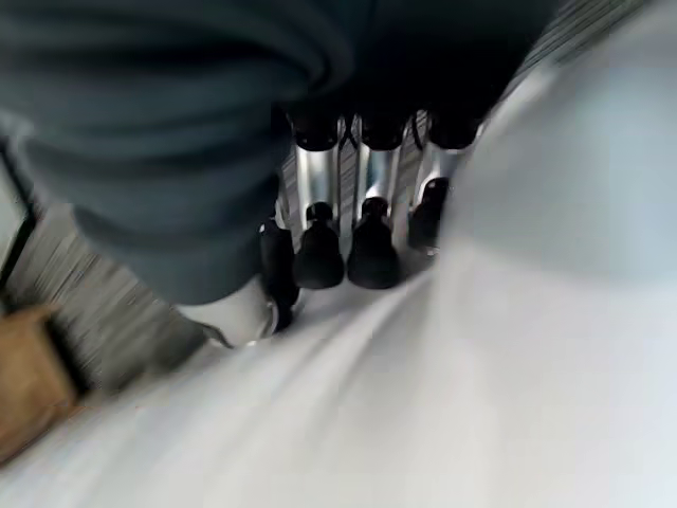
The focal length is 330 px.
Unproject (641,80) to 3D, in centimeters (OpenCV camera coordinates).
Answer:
(8.4, -5.0, 8.6)

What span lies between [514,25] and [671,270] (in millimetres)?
56

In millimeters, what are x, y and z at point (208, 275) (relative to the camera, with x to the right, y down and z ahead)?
(-28, 1, 83)

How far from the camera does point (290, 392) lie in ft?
0.30

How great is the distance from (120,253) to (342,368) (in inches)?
2.31

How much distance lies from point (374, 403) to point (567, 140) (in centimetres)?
8.4

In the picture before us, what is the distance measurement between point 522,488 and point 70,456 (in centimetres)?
13.8

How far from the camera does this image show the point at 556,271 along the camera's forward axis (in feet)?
0.24

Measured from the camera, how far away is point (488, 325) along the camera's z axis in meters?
0.07

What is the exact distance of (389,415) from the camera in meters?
0.07

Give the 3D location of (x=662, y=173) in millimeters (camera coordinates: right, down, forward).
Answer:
(74, -21, 72)

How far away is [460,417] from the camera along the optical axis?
0.219 feet

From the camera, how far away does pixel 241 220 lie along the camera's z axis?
0.07 metres

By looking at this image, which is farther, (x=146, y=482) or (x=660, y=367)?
(x=146, y=482)

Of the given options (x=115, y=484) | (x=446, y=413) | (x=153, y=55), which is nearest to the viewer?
(x=153, y=55)

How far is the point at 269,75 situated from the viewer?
0.186 feet

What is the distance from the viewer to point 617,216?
72 millimetres

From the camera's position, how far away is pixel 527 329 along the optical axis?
70 millimetres

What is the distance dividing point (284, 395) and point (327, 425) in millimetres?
18

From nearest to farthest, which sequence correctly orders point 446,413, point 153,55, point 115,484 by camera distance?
point 153,55 < point 446,413 < point 115,484

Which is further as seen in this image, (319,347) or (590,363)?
(319,347)
